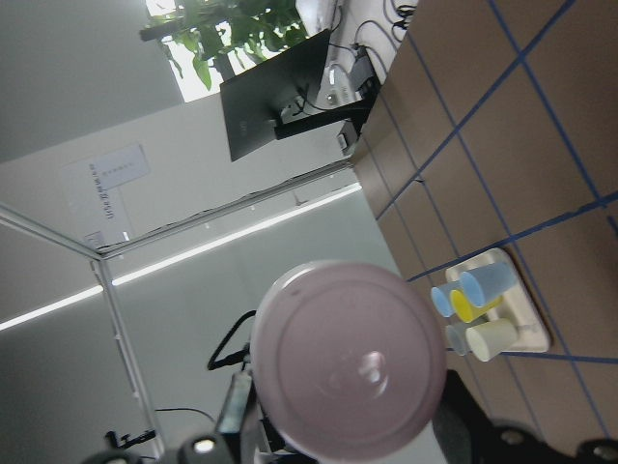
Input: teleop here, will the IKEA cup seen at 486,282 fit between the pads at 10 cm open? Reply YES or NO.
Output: YES
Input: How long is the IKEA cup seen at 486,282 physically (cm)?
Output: around 10.2 cm
